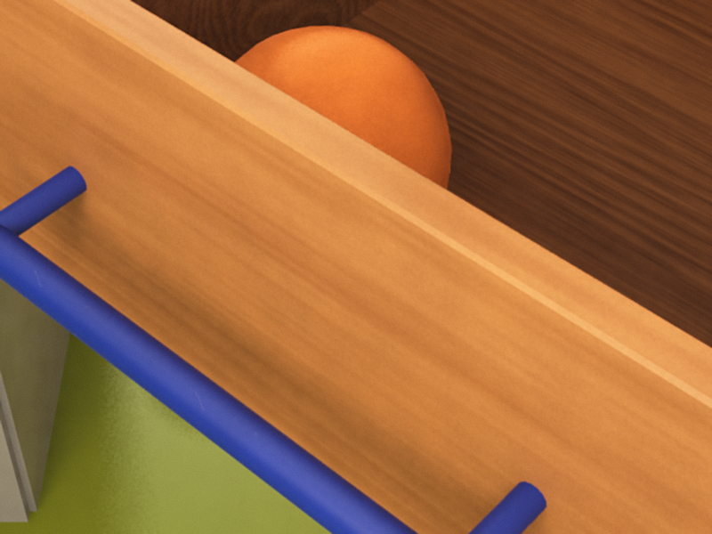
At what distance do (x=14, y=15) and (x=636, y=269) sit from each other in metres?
0.199

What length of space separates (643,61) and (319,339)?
0.726 feet

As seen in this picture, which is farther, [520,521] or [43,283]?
[43,283]

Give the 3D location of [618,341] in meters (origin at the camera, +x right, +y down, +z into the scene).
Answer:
(0.048, 0.014, 0.272)

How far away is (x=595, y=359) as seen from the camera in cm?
27.8

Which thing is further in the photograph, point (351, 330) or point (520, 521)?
point (351, 330)

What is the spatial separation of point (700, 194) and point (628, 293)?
51 millimetres

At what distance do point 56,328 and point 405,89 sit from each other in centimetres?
41.0

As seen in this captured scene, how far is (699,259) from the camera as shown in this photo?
45.1 centimetres

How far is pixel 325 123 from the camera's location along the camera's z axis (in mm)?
313

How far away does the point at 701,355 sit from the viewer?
27.0 centimetres

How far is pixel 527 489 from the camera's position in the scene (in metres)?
0.317

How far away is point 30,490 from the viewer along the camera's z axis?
714 mm

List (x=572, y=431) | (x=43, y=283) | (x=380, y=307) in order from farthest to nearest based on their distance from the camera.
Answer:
1. (x=43, y=283)
2. (x=380, y=307)
3. (x=572, y=431)

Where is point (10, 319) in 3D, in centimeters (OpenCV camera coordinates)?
(-15.6, 2.3, 66.6)

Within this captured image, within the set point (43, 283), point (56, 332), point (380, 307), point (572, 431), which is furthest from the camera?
point (56, 332)

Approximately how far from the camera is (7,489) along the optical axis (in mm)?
703

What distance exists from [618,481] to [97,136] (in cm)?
15.6

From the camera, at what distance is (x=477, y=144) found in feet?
1.597

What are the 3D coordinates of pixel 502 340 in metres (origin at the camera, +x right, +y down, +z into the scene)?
(0.029, 0.015, 0.295)

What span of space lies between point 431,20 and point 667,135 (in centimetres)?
9.8

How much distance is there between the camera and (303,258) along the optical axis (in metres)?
0.331
